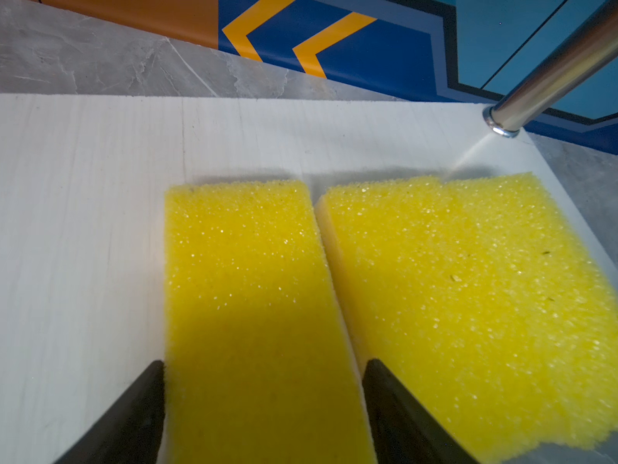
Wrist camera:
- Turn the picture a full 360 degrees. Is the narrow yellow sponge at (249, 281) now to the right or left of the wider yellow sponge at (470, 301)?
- Left
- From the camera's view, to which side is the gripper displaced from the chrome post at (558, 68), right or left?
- Left
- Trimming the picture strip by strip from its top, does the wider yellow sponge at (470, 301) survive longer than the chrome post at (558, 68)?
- Yes
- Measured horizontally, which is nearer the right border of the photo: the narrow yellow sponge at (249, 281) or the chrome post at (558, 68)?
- The chrome post
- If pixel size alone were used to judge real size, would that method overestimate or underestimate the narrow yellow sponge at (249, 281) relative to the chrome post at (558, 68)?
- Overestimate
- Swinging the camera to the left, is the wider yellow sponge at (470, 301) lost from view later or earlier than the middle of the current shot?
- Earlier
